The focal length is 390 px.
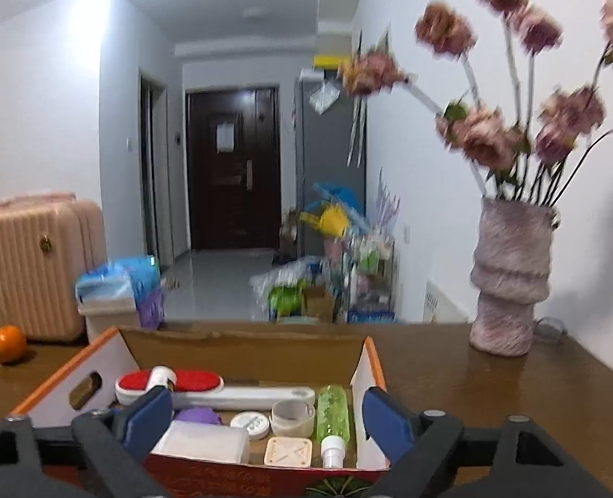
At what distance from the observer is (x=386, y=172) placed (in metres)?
2.396

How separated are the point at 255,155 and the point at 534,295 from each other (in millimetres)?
4587

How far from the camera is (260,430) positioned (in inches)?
14.22

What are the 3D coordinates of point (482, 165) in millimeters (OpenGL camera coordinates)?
(203, 101, -410)

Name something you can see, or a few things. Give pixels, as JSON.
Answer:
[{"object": "box", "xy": [364, 366]}]

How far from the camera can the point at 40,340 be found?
0.567 metres

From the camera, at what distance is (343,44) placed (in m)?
3.477

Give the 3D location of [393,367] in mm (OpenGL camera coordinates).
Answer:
(127, -165, -526)

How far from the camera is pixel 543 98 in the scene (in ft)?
2.313

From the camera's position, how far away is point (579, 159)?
1.981ft

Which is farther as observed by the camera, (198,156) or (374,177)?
(198,156)

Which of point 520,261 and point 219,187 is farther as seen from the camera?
point 219,187

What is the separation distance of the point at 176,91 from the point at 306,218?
9.186ft

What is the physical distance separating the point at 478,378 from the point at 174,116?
183.74 inches

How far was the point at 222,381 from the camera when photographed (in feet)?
1.404

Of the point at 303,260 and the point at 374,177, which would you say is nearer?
the point at 374,177

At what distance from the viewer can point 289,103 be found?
470.1 cm

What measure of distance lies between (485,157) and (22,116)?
11.007ft
